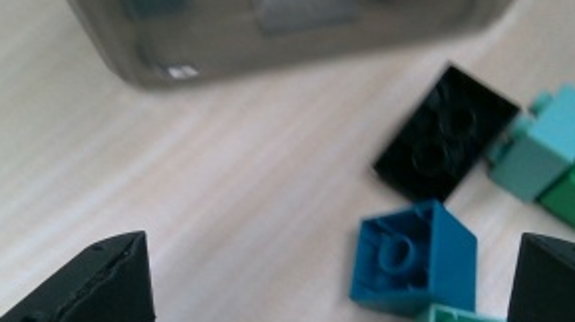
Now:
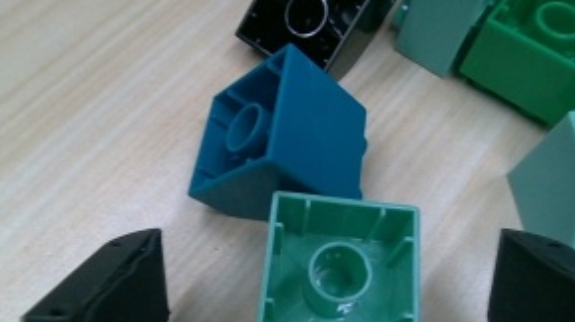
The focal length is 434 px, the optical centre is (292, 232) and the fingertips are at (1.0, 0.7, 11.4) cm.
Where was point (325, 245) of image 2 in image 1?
out of view
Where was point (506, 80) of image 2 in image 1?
out of view
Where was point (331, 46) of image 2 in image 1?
[450, 185]
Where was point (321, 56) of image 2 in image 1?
[441, 192]
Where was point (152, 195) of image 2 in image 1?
[314, 292]
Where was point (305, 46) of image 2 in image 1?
[429, 183]
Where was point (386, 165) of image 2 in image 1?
[486, 274]
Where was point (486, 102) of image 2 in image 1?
[560, 224]
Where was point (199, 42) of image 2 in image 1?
[338, 166]
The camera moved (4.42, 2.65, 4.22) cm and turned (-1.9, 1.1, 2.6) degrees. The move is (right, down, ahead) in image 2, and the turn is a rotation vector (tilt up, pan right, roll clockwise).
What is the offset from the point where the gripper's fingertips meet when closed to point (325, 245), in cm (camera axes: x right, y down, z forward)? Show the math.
Same point in image 1: out of view, so can't triangulate
Depth ≈ 8.6 cm
Right of the camera = (x - centre x) · depth / focal length = (325 - 292) · 8.6 / 434 = 0.7 cm
Down from the camera = (y - centre y) · depth / focal length = (245 - 232) · 8.6 / 434 = 0.3 cm
Offset = (right, down, depth) - fingertips = (0.7, 0.3, 8.6) - (1.0, 0.7, 11.4) = (-0.3, -0.4, -2.8) cm
Would the fingertips close on that exact spot? maybe
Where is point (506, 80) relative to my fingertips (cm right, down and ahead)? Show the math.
Same point in image 1: out of view, so can't triangulate
Depth ≈ 12.3 cm
Right of the camera = (x - centre x) · depth / focal length = (506 - 292) · 12.3 / 434 = 6.1 cm
Down from the camera = (y - centre y) · depth / focal length = (80 - 232) · 12.3 / 434 = -4.3 cm
Offset = (right, down, depth) - fingertips = (6.1, -4.3, 12.3) - (1.0, 0.7, 11.4) = (5.1, -5.0, 0.9) cm
Would the fingertips close on that exact spot? no
